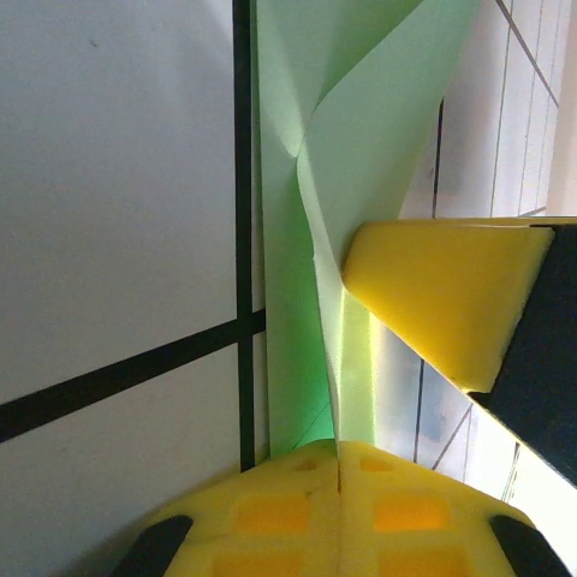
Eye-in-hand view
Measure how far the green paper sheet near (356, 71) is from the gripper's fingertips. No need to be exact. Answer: about 78 mm
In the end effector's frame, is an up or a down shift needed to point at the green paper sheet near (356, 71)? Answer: up
